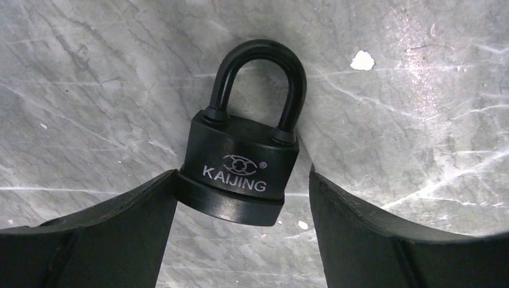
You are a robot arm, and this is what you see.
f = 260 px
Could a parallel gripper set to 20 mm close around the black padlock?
No.

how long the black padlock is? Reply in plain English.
Around 87 mm, longest side.

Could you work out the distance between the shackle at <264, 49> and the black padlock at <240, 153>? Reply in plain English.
The distance is about 46 mm.

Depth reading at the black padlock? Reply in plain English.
Estimated at 117 mm.

